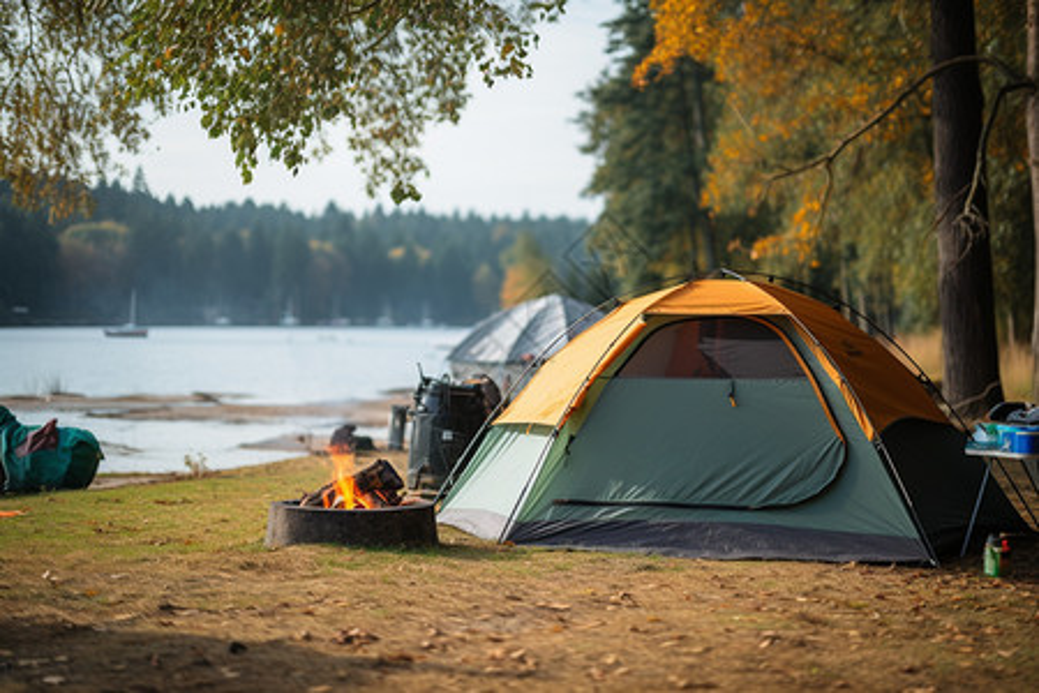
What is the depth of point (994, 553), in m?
7.09
